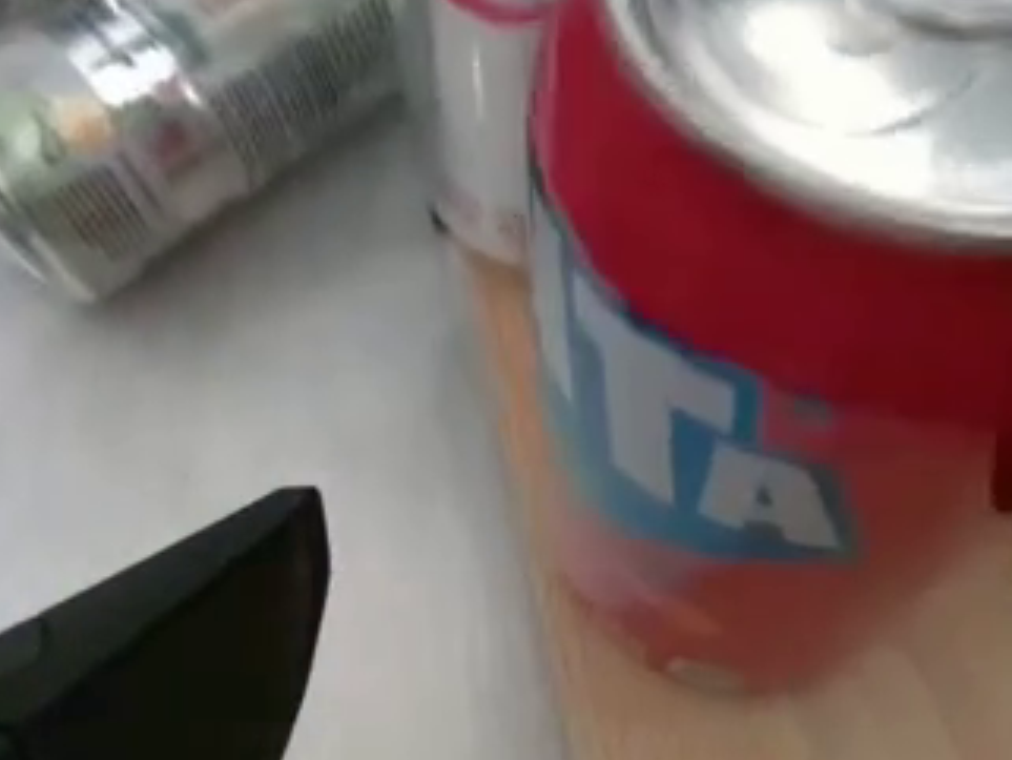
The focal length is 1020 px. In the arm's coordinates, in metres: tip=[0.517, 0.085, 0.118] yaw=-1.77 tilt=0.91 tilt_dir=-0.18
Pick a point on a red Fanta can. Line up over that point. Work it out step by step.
Red Fanta can: pixel (909, 288)
Spot straight below the gripper: (682, 558)
Offset right in the image ≈ 0.014 m
Offset up in the image ≈ 0.003 m
Image right, in the arm's axes = (cos(yaw), sin(yaw)) = (cos(-1.77), sin(-1.77)) = (-0.198, -0.980)
Image up, in the arm's axes = (-sin(yaw), cos(yaw)) = (0.980, -0.198)
Move = offset right * image right + offset up * image up = 0.014 * (-0.198, -0.980) + 0.003 * (0.980, -0.198) = (0.000, -0.014) m
Target = tip + move = (0.517, 0.085) + (0.000, -0.014) = (0.517, 0.071) m
Distance to move = sqrt(0.000^2 + (-0.014)^2) = 0.014 m
Already lined up (within 0.02 m)? 0.014 < 0.02, so yes
